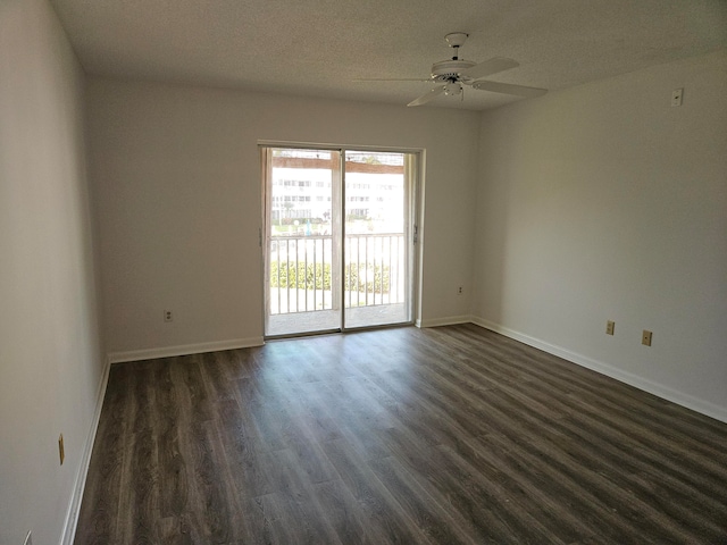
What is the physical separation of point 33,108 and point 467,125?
4.28m

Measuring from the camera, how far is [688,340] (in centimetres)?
328

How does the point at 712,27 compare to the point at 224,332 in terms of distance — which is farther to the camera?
the point at 224,332

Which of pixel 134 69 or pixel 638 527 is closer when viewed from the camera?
pixel 638 527

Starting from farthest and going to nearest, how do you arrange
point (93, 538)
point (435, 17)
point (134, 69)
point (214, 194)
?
point (214, 194) → point (134, 69) → point (435, 17) → point (93, 538)

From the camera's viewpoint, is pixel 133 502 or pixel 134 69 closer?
pixel 133 502

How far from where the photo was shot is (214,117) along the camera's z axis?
4.14 metres

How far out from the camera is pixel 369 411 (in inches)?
124

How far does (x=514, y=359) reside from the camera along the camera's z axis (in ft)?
13.9

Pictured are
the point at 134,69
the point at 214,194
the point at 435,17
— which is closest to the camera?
the point at 435,17

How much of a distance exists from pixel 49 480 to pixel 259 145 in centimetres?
335

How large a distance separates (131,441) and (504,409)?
7.89 ft

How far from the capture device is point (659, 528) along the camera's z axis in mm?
2051

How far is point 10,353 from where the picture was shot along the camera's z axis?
1.34 m

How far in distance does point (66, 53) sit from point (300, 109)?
203 cm

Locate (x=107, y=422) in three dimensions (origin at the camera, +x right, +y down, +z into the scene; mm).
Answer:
(-1639, 963, 2967)

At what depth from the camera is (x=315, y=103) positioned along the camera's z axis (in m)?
4.45

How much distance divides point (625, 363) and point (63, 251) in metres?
3.98

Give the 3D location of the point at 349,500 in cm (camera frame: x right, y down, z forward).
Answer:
(-7, 110, 223)

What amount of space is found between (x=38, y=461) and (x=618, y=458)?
2773 millimetres

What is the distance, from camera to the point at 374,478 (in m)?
2.41

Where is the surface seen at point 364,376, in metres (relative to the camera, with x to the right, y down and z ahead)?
(0.00, 0.85, 3.79)

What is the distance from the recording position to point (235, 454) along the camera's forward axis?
2617 millimetres
